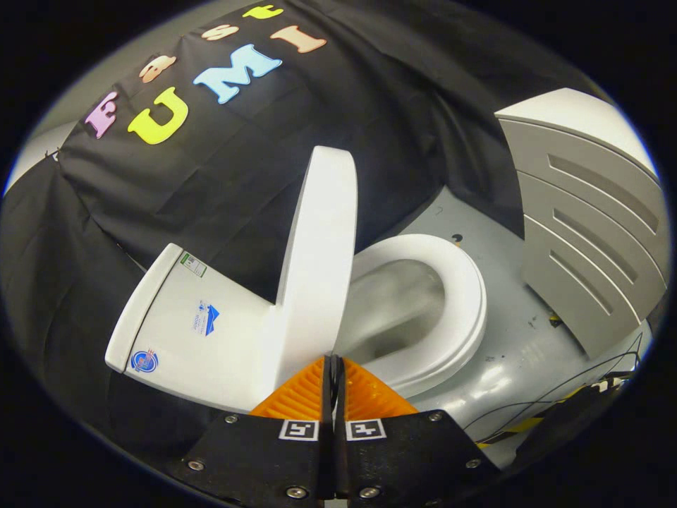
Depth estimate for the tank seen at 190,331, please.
Somewhere near 337 millimetres.
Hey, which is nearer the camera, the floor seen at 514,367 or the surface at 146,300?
Going with the surface at 146,300.
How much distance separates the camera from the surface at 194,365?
It's roughly 297 millimetres from the lens.
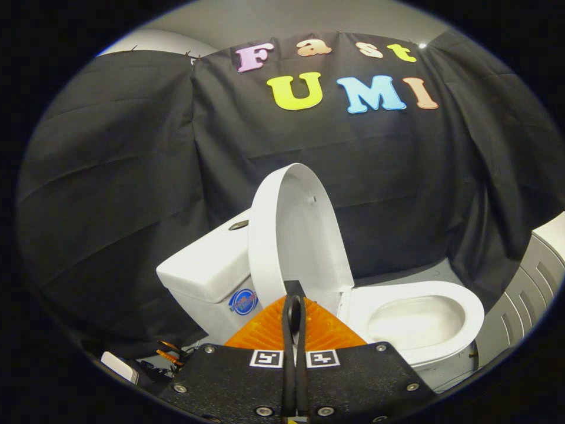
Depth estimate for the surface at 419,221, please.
Somewhere near 929 millimetres.
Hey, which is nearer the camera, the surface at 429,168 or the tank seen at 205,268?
Going with the tank seen at 205,268.
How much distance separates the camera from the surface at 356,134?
It's roughly 894 millimetres from the lens.
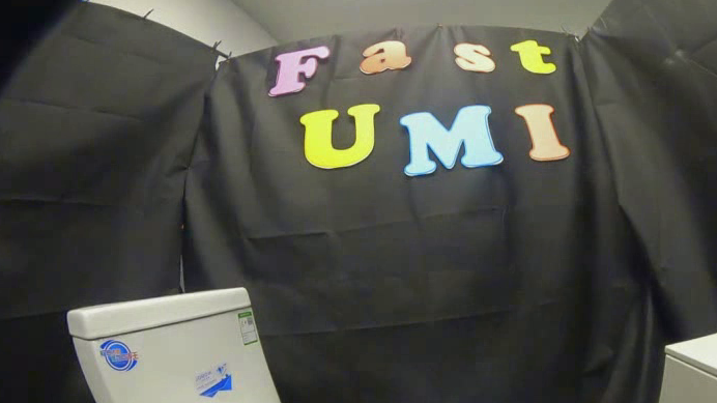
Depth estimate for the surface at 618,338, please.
Somewhere near 802 millimetres.
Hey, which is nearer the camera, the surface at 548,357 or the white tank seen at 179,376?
Going with the white tank seen at 179,376.
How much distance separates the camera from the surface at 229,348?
It's roughly 488 millimetres from the lens.
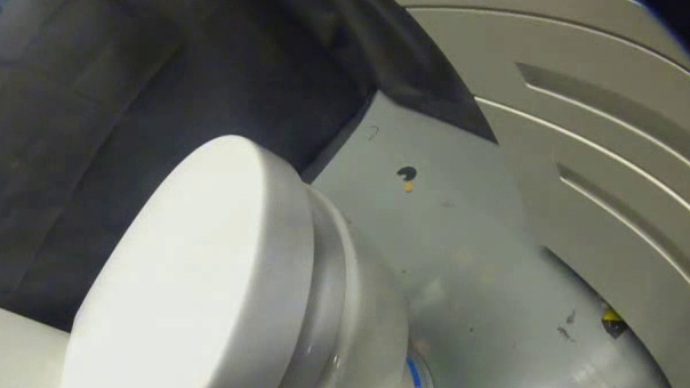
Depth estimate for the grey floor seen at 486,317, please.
Somewhere near 518 millimetres.
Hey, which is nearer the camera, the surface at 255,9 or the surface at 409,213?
Going with the surface at 409,213.
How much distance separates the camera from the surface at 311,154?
It's roughly 1125 millimetres from the lens.
